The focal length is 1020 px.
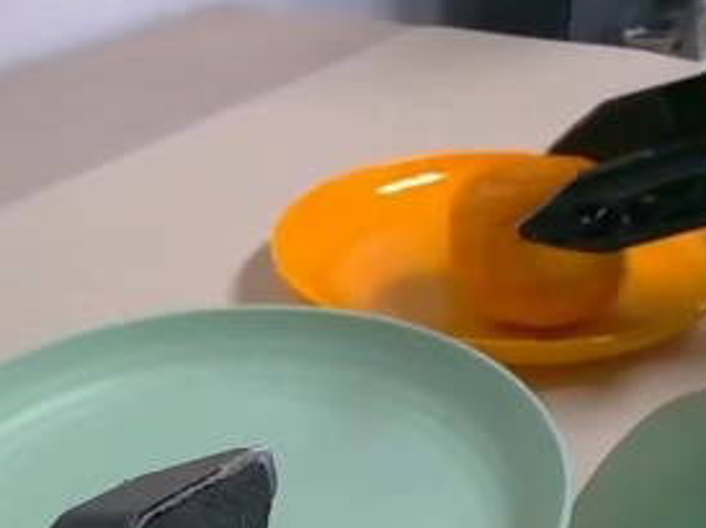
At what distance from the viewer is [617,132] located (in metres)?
0.366

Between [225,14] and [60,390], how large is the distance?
634 millimetres

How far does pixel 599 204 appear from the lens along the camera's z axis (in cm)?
33.3

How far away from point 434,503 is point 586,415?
2.87 inches

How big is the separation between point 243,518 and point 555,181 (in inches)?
10.94

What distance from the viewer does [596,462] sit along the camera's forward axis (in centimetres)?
30.8

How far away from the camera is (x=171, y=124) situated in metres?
0.656

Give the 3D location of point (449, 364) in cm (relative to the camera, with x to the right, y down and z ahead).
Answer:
(3.2, 3.3, 33.2)

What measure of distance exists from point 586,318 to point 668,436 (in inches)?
2.74

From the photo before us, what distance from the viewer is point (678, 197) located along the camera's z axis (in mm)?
324

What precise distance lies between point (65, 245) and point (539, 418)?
10.54 inches

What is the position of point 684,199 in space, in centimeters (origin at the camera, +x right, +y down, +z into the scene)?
(10.7, -2.2, 32.4)

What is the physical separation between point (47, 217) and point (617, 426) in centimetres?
30.7

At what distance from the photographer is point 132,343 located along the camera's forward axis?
1.162 feet

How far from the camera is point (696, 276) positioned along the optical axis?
1.312 feet

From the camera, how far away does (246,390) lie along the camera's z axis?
1.136 feet

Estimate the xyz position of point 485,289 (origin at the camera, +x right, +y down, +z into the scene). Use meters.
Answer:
(0.048, 0.009, 0.367)

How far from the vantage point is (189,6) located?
0.909 m
